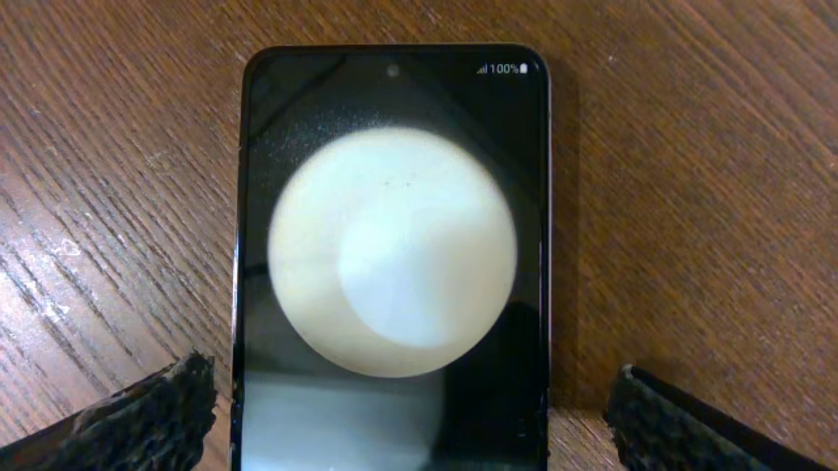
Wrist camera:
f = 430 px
How far forward of the tool tip is the phone at column 390, row 295, along the tool axis? Round it. The along-axis distance from the fingertips to the phone at column 390, row 295 works out to 1 centimeter.
Find the gripper displacement, left-right and up-down in the camera view, that aligns it with the phone at column 390, row 295. Round it. You point straight at the phone at column 390, row 295 after moving 1 centimeter to the left and 2 centimeters up.
